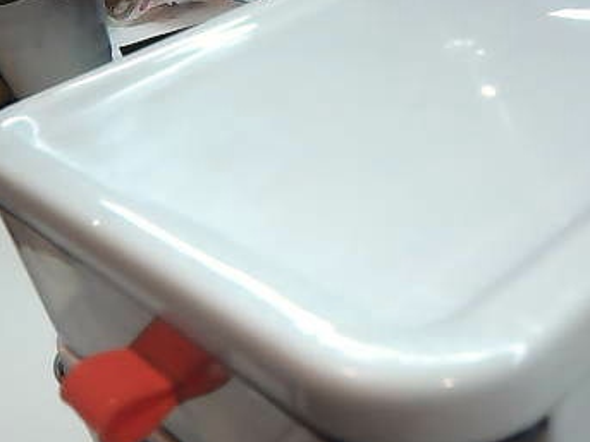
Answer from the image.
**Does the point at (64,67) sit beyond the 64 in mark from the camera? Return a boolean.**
False

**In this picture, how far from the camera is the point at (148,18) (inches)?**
43.8 in

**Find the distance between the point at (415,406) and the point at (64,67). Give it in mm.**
840 mm

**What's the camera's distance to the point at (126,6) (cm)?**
114.5 cm

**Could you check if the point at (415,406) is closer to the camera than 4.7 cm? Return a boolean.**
False

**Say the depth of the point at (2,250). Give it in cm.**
63.9 cm

